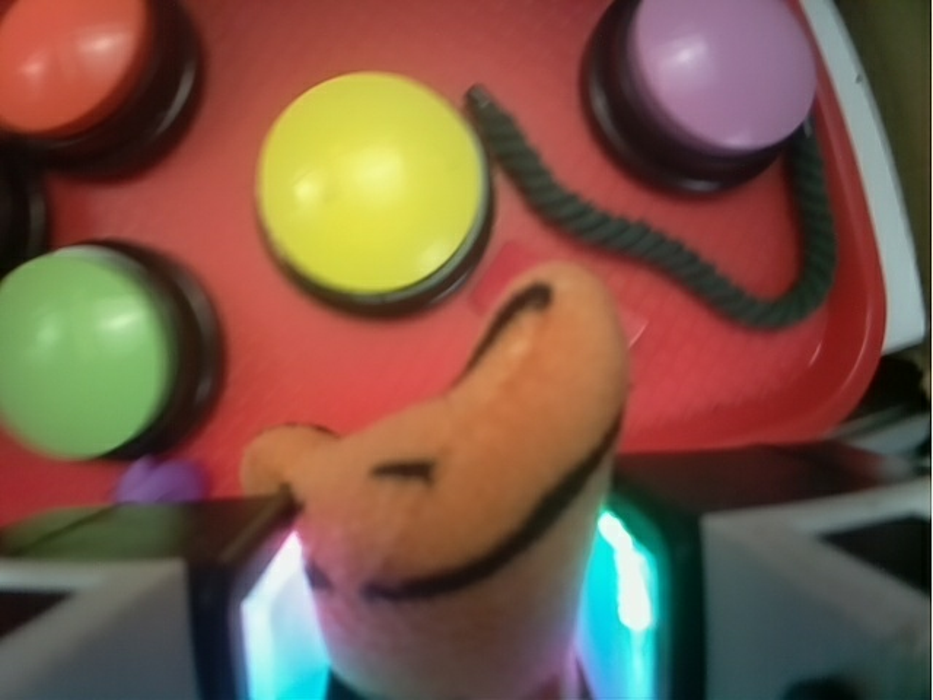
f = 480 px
Operator: Would the claim 'the orange button at pixel (73, 54) sits to the left of the yellow button at pixel (373, 178) from the camera's view' be accurate?
Robot: yes
Operator: In image pixels, stepping by dx = x of the orange button at pixel (73, 54) minus x of the yellow button at pixel (373, 178) moves you which way, left or right?
Robot: left
Operator: After spinning the image half a turn, is the red tray at pixel (717, 385) on the right-hand side?
Robot: no
